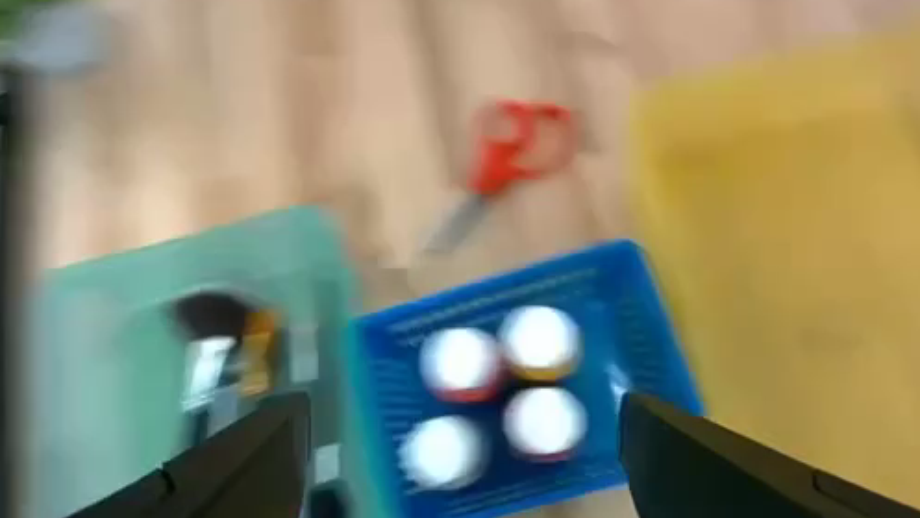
direction to move the green tray @ (x=104, y=424) to reach the white cap @ (x=545, y=417), left or right: right
For the red scissors to get to the green tray @ (x=104, y=424), it must be dragged across the image to the left.
The move from the blue basket @ (x=595, y=280) to the white cap @ (x=545, y=417) in camera left/right, up/down and forward/back is 0.047 meters to the left, 0.060 meters down and 0.087 meters back.
In image terms, the vertical direction the green tray @ (x=104, y=424) must move to reach the red scissors is up.
Pushing the green tray @ (x=104, y=424) to the white cap @ (x=545, y=417) moves it, in depth from the camera, closer
toward the white cap @ (x=545, y=417), the camera-relative depth direction for the red scissors: closer
